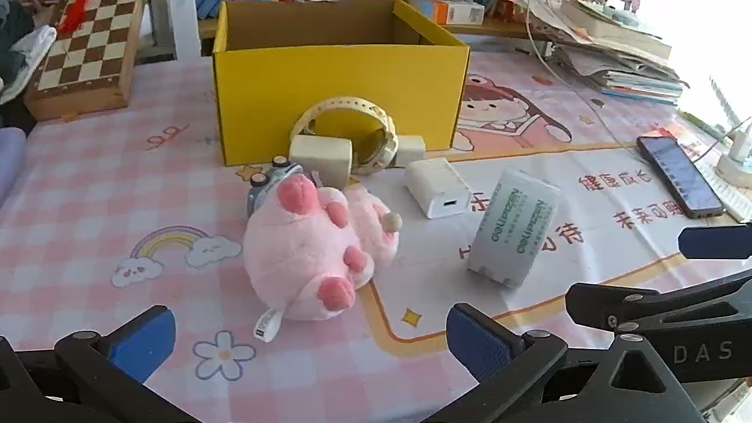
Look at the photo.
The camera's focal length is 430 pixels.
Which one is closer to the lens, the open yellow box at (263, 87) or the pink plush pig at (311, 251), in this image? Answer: the pink plush pig
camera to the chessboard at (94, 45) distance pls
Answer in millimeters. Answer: 508 mm
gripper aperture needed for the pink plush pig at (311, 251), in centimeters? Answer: 7.9 cm
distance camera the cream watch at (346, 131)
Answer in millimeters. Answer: 390 mm
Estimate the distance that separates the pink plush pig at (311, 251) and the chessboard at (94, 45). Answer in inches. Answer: 18.6 in
